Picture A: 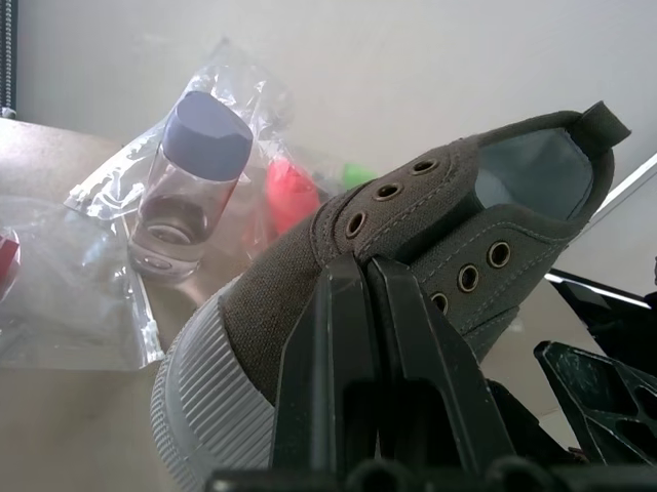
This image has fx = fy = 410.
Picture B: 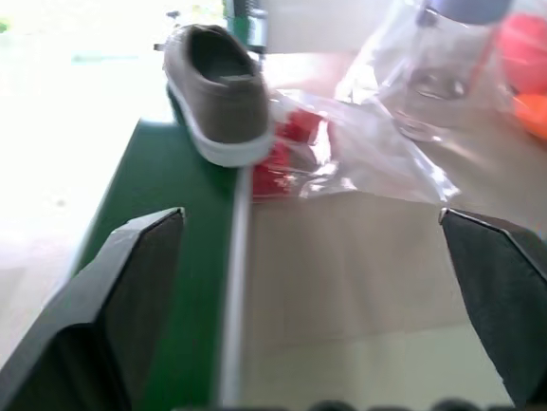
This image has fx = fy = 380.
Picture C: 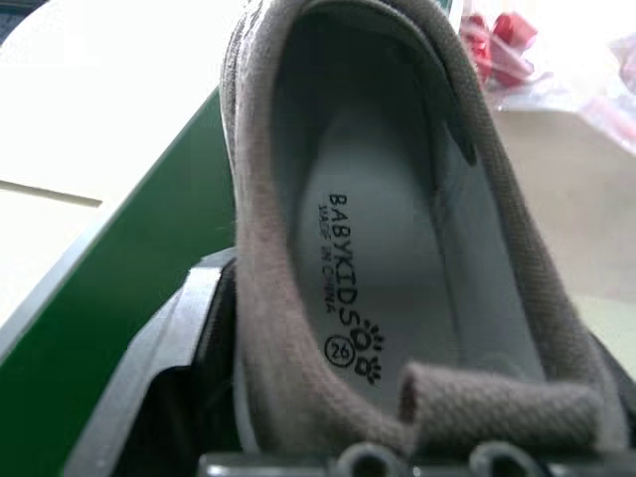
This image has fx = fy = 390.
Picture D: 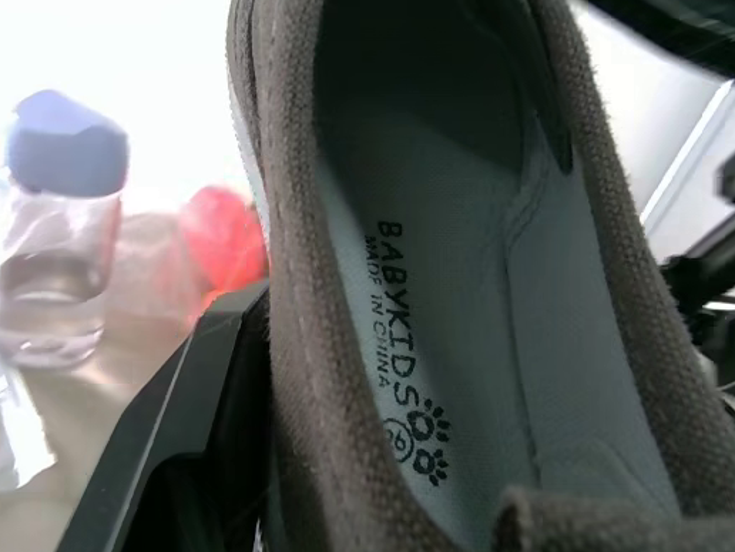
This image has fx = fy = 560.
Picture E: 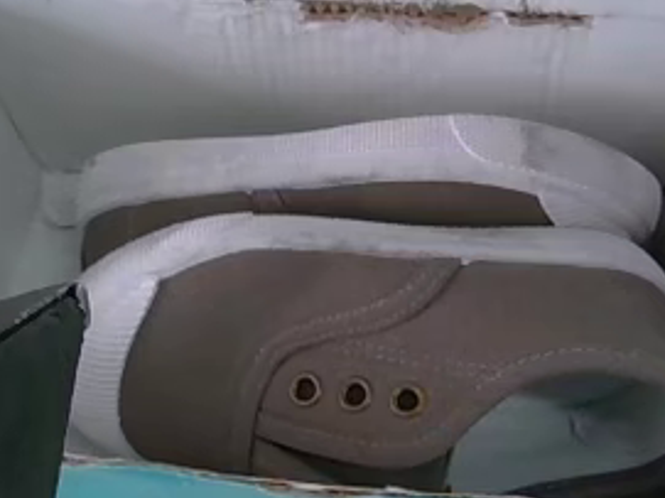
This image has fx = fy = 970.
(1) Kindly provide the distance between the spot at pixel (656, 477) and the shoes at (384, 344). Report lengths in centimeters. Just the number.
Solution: 7.0
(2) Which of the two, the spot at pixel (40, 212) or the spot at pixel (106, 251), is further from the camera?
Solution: spot at pixel (40, 212)
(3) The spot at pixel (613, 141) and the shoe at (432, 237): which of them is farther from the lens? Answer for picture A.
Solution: spot at pixel (613, 141)
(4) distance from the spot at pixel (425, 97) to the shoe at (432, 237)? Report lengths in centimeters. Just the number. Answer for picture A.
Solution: 59.4
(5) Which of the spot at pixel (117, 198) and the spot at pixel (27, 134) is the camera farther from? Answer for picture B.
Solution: spot at pixel (27, 134)
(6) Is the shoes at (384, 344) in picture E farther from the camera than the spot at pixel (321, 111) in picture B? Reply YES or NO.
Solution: NO
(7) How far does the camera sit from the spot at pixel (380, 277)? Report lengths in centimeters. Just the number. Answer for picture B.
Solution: 26.1
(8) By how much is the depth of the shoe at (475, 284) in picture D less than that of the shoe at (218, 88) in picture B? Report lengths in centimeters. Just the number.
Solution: 10.4
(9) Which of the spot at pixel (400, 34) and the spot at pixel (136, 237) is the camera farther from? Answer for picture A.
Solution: spot at pixel (400, 34)
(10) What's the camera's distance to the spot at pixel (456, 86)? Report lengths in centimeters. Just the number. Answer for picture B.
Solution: 31.1
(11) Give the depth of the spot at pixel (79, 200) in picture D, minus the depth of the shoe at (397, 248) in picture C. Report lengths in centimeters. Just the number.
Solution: 17.5
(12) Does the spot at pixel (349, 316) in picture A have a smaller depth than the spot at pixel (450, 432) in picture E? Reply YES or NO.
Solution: YES
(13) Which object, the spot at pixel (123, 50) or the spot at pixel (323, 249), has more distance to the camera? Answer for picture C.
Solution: spot at pixel (123, 50)
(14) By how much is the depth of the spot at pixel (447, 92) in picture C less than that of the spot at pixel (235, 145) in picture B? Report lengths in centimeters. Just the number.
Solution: 15.2
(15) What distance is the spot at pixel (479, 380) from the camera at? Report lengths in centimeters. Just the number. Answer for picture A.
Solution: 6.2
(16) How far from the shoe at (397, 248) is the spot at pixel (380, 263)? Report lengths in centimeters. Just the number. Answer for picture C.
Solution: 0.7
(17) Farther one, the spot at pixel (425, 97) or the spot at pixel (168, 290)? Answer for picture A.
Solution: spot at pixel (425, 97)
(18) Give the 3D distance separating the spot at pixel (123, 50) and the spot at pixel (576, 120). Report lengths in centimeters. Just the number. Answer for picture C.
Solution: 31.8
